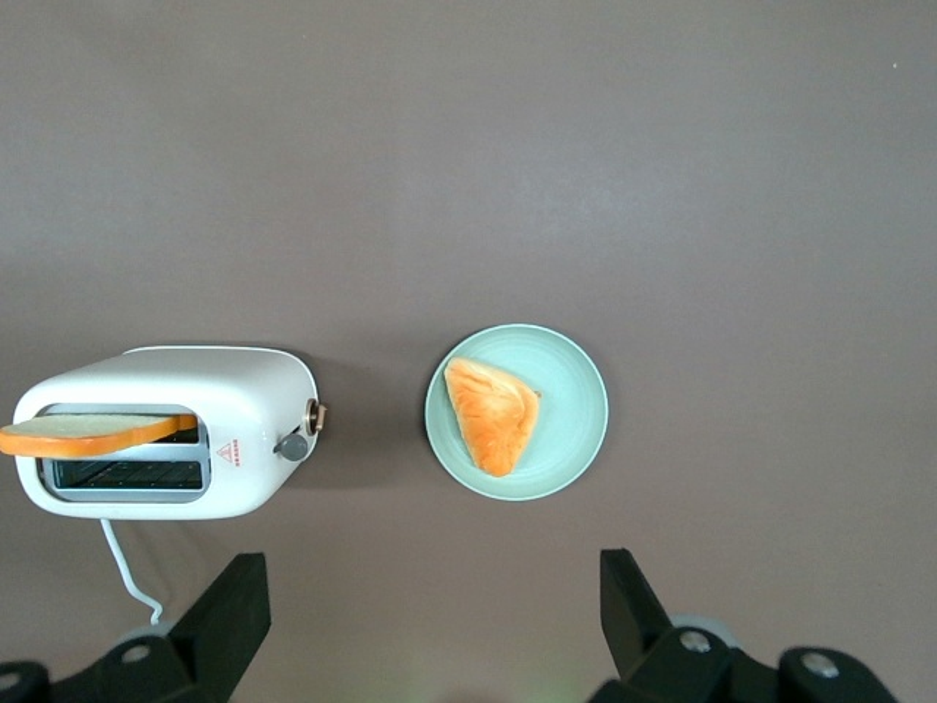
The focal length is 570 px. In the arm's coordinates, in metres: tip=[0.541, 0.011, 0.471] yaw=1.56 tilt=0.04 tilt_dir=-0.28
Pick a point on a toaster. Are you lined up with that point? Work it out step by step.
Toaster: pixel (249, 399)
Going straight down, the gripper lands at: (472, 330)
Offset right in the picture ≈ -0.189 m
Offset up in the picture ≈ -0.036 m
Picture right, in the arm's axes = (cos(yaw), sin(yaw)) = (cos(1.56), sin(1.56)) = (0.011, 1.000)
Picture up, in the arm's axes = (-sin(yaw), cos(yaw)) = (-1.000, 0.011)
Move = offset right × picture right + offset up × picture up = -0.189 × (0.011, 1.000) + (-0.036) × (-1.000, 0.011) = (0.034, -0.189) m
Goal = tip + move = (0.541, 0.011) + (0.034, -0.189) = (0.575, -0.178) m
Distance to move = √(0.034² + (-0.189)²) = 0.192 m
Lined up (within 0.02 m)? 0.192 ≥ 0.02, so no
